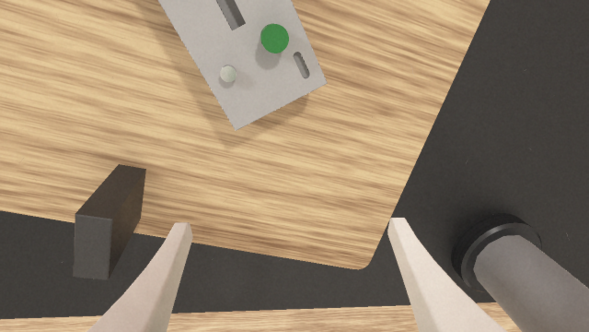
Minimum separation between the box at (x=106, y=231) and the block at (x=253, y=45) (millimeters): 90
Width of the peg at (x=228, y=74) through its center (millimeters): 10
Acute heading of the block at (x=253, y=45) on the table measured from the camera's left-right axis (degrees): 64
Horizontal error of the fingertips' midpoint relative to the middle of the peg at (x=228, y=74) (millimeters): 40
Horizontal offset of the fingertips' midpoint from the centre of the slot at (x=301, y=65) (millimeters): 43
